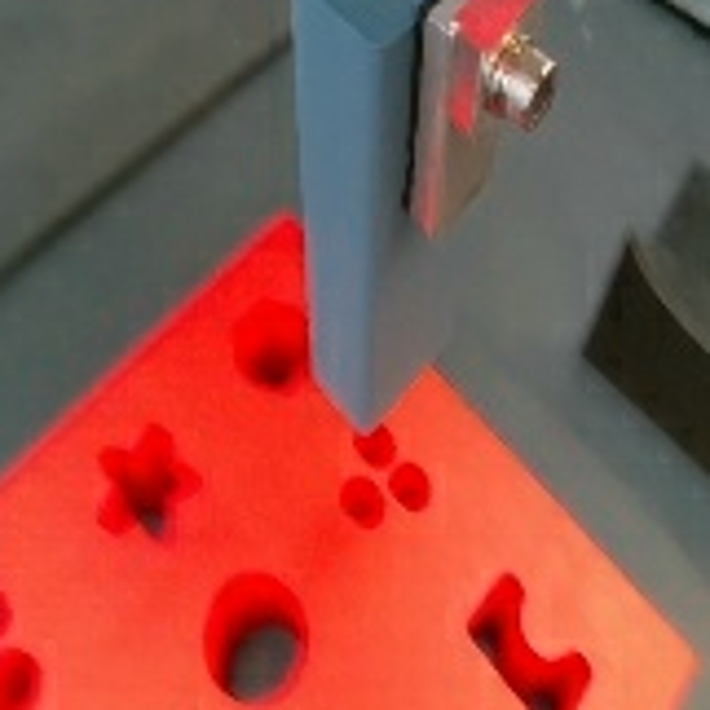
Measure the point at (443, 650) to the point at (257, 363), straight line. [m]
0.134
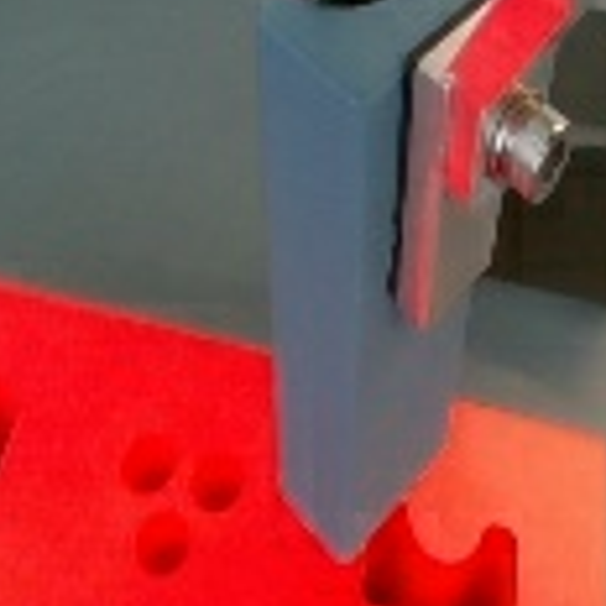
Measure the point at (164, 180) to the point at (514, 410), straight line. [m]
0.165
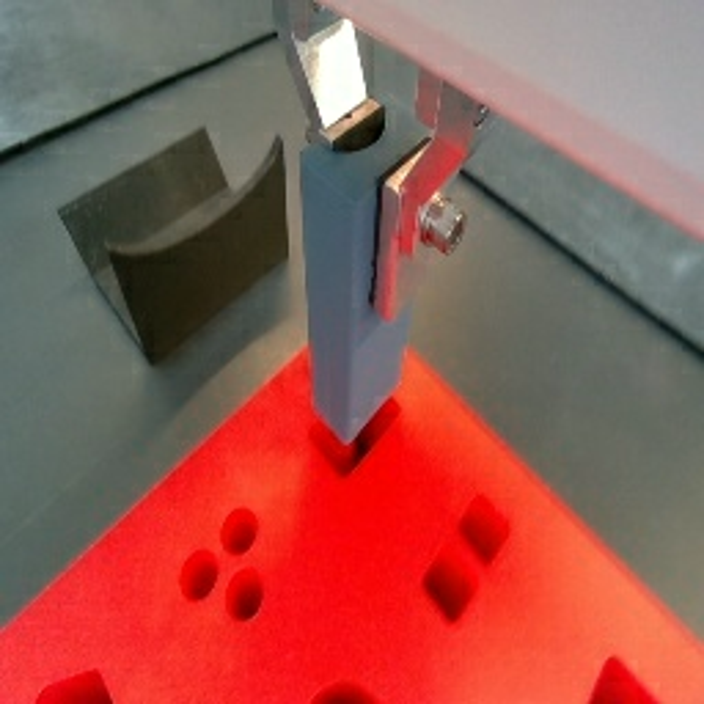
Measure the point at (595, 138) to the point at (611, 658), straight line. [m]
0.168
